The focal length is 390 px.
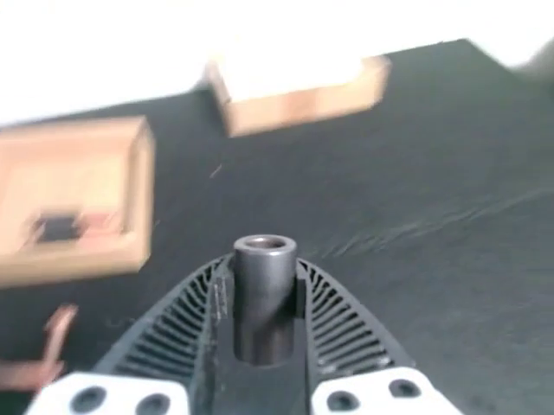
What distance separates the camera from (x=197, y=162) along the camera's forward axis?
0.435 meters

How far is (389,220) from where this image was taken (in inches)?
15.04

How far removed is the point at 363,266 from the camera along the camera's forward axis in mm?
352

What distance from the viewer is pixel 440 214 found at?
15.16 inches

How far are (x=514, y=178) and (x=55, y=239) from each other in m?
0.455

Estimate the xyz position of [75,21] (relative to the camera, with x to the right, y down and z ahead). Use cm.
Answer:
(-21.1, -19.4, 42.2)

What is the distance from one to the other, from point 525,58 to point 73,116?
75.6 centimetres

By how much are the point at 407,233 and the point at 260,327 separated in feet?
0.928

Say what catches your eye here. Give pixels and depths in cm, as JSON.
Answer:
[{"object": "box", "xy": [78, 164], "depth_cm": 42.4}, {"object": "dark sleeve", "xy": [262, 298], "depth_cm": 12.0}]

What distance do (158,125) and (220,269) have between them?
15.31 inches

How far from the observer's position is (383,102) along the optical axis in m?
0.492

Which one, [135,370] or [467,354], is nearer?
[135,370]

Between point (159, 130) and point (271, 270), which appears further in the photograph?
point (159, 130)

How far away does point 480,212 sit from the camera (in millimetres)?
386

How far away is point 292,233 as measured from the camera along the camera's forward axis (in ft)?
1.229

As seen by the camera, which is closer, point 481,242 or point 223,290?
point 223,290

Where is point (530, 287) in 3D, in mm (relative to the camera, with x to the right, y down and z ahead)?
(219, 73, 336)

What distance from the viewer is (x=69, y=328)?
0.323 meters
